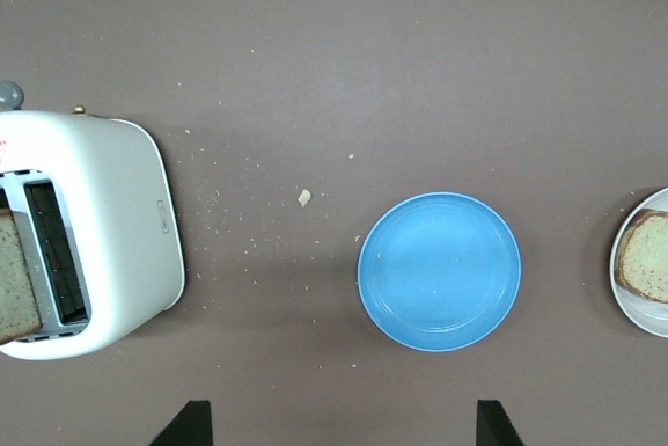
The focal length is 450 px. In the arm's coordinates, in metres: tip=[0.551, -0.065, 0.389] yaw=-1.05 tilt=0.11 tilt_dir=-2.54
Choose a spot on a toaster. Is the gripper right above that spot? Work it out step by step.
Toaster: at (83, 180)
Going straight down, the gripper lands at: (362, 228)
Gap right in the picture ≈ -0.236 m
Gap up in the picture ≈ 0.074 m
Picture right, in the arm's axes = (cos(yaw), sin(yaw)) = (cos(-1.05), sin(-1.05)) = (0.498, -0.867)
Picture up, in the arm's axes = (-sin(yaw), cos(yaw)) = (0.867, 0.498)
Move = gap right × picture right + gap up × picture up = -0.236 × (0.498, -0.867) + 0.074 × (0.867, 0.498) = (-0.053, 0.241) m
Goal = tip + move = (0.551, -0.065) + (-0.053, 0.241) = (0.498, 0.176) m
Distance to move = √((-0.053)² + 0.241²) = 0.247 m
Lined up (within 0.02 m)? 0.247 ≥ 0.02, so no
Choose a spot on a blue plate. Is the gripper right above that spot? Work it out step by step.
Blue plate: at (438, 267)
Going straight down, the gripper lands at: (362, 228)
Gap right in the picture ≈ 0.093 m
Gap up in the picture ≈ -0.050 m
Picture right, in the arm's axes = (cos(yaw), sin(yaw)) = (cos(-1.05), sin(-1.05)) = (0.498, -0.867)
Picture up, in the arm's axes = (-sin(yaw), cos(yaw)) = (0.867, 0.498)
Move = gap right × picture right + gap up × picture up = 0.093 × (0.498, -0.867) + (-0.050) × (0.867, 0.498) = (0.003, -0.106) m
Goal = tip + move = (0.551, -0.065) + (0.003, -0.106) = (0.554, -0.171) m
Distance to move = √(0.003² + (-0.106)²) = 0.106 m
Lined up (within 0.02 m)? 0.106 ≥ 0.02, so no
